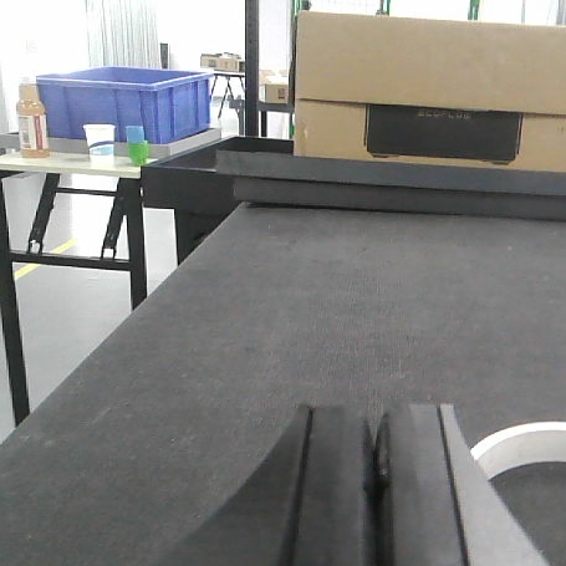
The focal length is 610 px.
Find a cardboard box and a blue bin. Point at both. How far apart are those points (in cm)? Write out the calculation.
Cardboard box: at (444, 88), depth ≈ 92.8 cm
Blue bin: at (122, 100), depth ≈ 144.2 cm
Gap in the image plane ≈ 69.5 cm
Depth gap = 144.2 - 92.8 = 51.4 cm
Straight-line distance = sqrt(gap in the image plane^2 + depth gap^2) = sqrt(69.5^2 + 51.4^2) = 86.4 cm
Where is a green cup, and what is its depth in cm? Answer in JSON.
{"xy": [139, 152], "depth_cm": 136.8}
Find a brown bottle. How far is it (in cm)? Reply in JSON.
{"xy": [32, 120], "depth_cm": 136.5}
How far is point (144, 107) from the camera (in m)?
1.446
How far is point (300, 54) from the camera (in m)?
0.943
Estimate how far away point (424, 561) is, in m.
0.074
